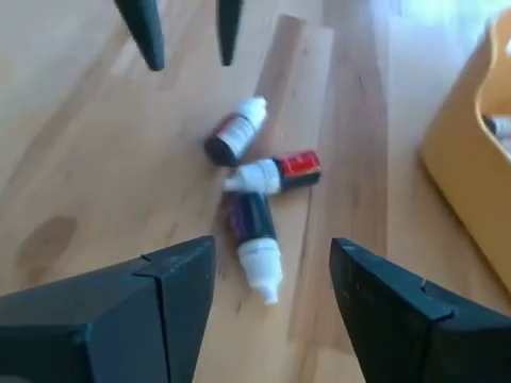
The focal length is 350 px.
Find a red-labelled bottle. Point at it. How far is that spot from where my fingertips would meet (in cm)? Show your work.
Where the fingertips would meet: at (278, 251), depth ≈ 10.9 cm
Red-labelled bottle: at (282, 173), depth ≈ 16.8 cm
Forward = object depth - fingertip depth = 16.8 - 10.9 = 5.9 cm
Right of the fingertips ≈ 0.8 cm
Down from the fingertips ≈ -2.8 cm
Total distance = √(forward² + right² + down²) = √(5.9² + 0.8² + (-2.8)²) = 6.6 cm
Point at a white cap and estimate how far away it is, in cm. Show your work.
Position in the image: (258, 250)
Edges: (255, 240), (274, 303)
Span in pixels = √((274 - 255)² + (303 - 240)²) = 66 px
True span ≈ 2.7 cm
Depth = focal length × true span / span in pixels = 350 × 2.7 / 66 = 14.3 cm
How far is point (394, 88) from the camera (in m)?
0.24
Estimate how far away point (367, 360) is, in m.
0.08
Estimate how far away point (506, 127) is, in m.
0.21
